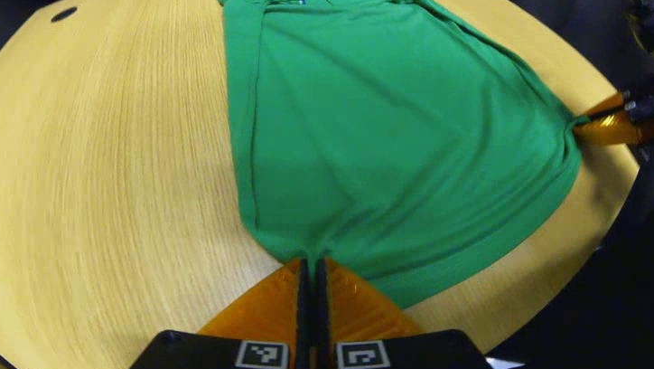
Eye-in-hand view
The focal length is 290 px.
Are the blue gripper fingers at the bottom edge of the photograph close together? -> The gripper fingers at the bottom edge are close together at their tips, but they are orange rather than blue.
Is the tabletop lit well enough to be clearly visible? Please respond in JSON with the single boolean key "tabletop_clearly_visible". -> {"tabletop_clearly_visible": true}
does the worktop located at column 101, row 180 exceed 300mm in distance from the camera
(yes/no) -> No.
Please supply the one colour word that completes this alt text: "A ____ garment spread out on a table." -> Green
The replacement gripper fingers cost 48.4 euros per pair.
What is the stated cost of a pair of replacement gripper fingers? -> The stated cost is 48.4 euros per pair.
